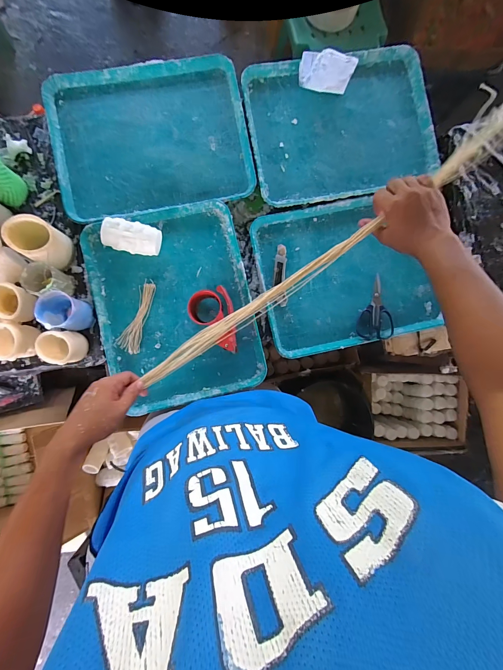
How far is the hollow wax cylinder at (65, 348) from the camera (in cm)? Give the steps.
Endpoints: (34, 348), (89, 348)
Real size ≈ 11.5 cm
Size in pixels = 89 - 34 = 55 px
Focal length ≈ 290 px
Distance = focal length · real size / size in pixels = 290 · 11.5 / 55 = 60.6 cm
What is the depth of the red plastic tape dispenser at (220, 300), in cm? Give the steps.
Endpoints: (219, 285), (230, 352)
Real size ≈ 15.1 cm
Size in pixels = √((230 - 219)² + (352 - 285)²) = 68 px
Distance = focal length · real size / size in pixels = 290 · 15.1 / 68 = 64.4 cm
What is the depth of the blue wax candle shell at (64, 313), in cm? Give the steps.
Endpoints: (34, 308), (93, 313)
Real size ≈ 12.7 cm
Size in pixels = √((93 - 34)² + (313 - 308)²) = 59 px
Distance = focal length · real size / size in pixels = 290 · 12.7 / 59 = 62.4 cm
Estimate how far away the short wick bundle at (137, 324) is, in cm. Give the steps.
Endpoints: (155, 284), (123, 350)
Real size ≈ 16.9 cm
Size in pixels = √((155 - 123)² + (350 - 284)²) = 73 px
Distance = focal length · real size / size in pixels = 290 · 16.9 / 73 = 67.1 cm
